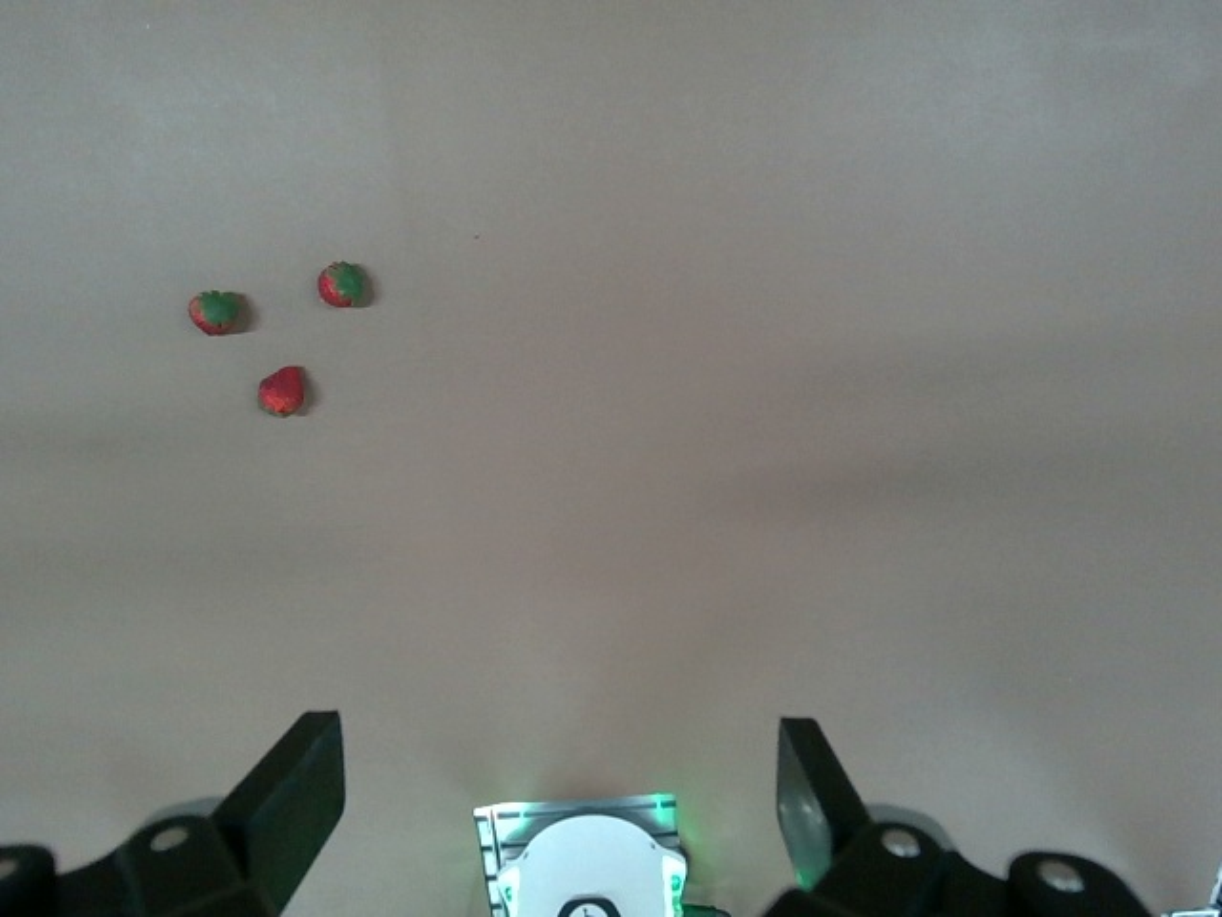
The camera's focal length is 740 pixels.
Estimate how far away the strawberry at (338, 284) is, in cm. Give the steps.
True size ≈ 3.3 cm
Opposite edges: (317, 284), (365, 284)
Size in pixels = 365 − 317 = 48 px
Distance = focal length × true size ÷ size in pixels = 740 × 3.3 ÷ 48 = 50.9 cm
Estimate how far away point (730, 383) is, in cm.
58.4
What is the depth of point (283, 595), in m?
0.632
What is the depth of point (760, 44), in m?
0.505
